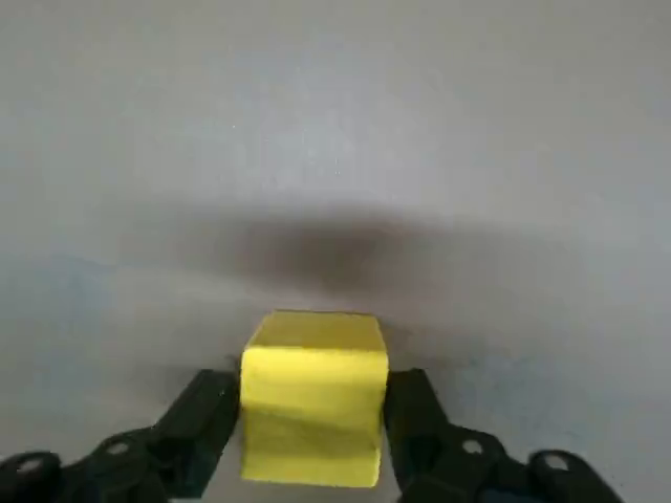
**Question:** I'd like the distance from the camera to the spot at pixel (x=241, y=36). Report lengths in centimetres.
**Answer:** Close to 17 centimeters.

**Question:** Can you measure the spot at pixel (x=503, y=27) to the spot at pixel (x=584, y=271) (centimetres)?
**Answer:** Straight line: 11 centimeters.

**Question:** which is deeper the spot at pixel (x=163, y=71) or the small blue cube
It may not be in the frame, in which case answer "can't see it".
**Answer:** can't see it

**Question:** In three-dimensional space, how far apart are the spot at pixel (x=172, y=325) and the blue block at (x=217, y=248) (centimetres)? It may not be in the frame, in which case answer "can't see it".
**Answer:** can't see it

